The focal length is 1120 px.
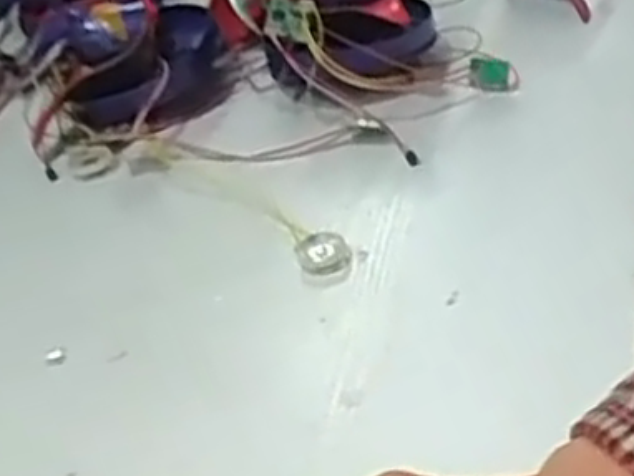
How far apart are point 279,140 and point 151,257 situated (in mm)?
127

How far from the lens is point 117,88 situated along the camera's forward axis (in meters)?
0.725

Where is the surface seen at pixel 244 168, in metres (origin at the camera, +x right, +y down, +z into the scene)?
(-0.041, -0.040, 0.667)

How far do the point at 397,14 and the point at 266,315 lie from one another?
228mm

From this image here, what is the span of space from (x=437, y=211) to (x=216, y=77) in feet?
0.692

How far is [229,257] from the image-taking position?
1.934ft

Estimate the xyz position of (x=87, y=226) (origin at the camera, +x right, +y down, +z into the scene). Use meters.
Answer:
(-0.126, -0.006, 0.647)

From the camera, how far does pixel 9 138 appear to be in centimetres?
74.9

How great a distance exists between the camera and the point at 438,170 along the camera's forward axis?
2.067 ft

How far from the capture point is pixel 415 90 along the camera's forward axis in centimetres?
69.4

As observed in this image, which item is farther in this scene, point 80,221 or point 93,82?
point 93,82

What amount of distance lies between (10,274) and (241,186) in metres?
0.132

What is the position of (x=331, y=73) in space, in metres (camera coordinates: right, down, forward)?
(0.009, -0.097, 0.679)

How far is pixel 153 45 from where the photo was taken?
0.724m

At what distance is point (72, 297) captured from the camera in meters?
0.590

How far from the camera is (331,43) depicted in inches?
26.86

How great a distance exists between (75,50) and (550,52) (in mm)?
297

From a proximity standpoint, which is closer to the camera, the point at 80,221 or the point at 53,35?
the point at 80,221

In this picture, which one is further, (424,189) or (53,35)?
(53,35)

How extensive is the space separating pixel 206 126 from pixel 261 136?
0.123 feet

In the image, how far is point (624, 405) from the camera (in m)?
0.332
